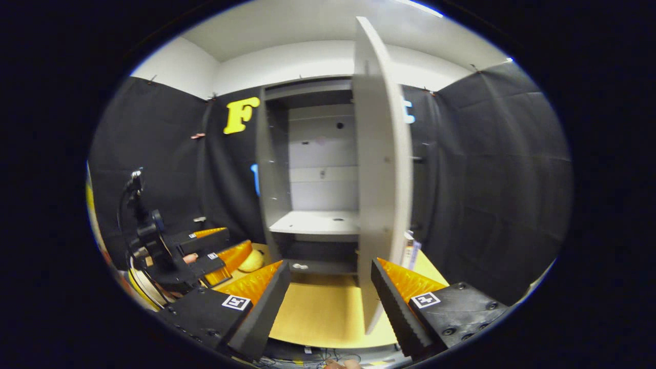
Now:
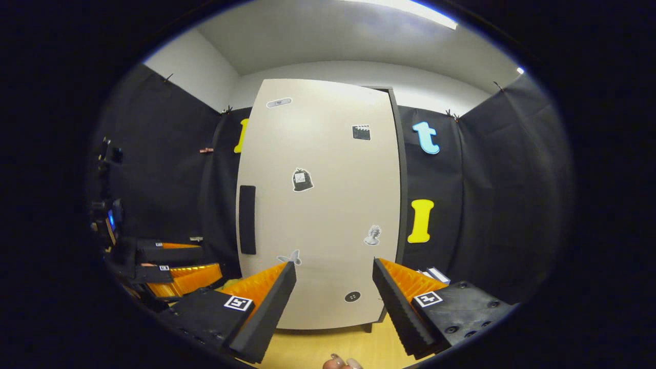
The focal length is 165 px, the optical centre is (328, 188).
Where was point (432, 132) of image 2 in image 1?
[408, 104]
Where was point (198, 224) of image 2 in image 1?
[198, 205]
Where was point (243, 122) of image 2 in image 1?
[229, 105]
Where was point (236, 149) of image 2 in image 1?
[226, 131]
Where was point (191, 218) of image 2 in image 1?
[193, 201]
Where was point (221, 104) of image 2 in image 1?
[205, 91]
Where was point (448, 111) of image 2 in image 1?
[424, 86]
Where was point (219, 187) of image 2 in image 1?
[214, 168]
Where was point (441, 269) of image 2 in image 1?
[422, 229]
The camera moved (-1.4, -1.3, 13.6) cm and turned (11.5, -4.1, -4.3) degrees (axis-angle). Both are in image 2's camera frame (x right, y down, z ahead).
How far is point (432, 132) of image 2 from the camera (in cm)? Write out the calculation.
In image 1: (408, 104)
Lens distortion: too large to triangulate
Depth by eye ≈ 96.2 cm
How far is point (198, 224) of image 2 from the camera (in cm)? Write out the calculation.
In image 1: (198, 205)
Lens distortion: too large to triangulate
Depth by eye ≈ 86.0 cm
